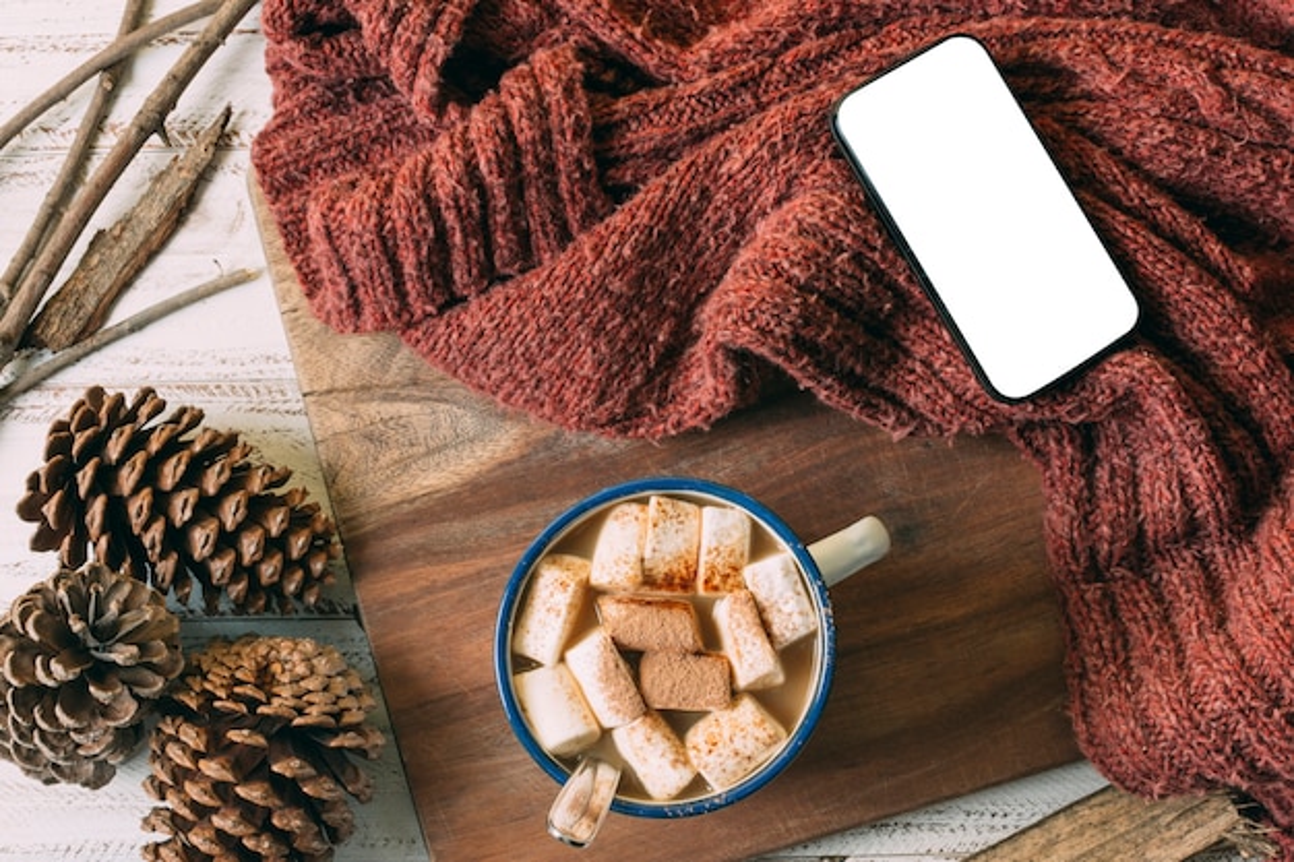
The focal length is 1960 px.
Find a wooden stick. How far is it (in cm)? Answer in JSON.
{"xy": [125, 249], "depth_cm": 72.6}
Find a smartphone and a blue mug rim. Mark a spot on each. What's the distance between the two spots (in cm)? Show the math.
Smartphone: pixel (984, 218), depth ≈ 66.0 cm
Blue mug rim: pixel (668, 488), depth ≈ 64.7 cm
Difference in the image plane ≈ 14.0 cm
Depth difference = 66.0 − 64.7 = 1.3 cm
Straight-line distance = √(difference in the image plane² + depth difference²) = √(14.0² + 1.3²) = 14.1 cm
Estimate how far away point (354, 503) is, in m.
0.684
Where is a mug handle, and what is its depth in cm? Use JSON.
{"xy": [850, 548], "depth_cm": 63.6}
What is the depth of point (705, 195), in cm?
66.5
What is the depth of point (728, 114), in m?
0.668
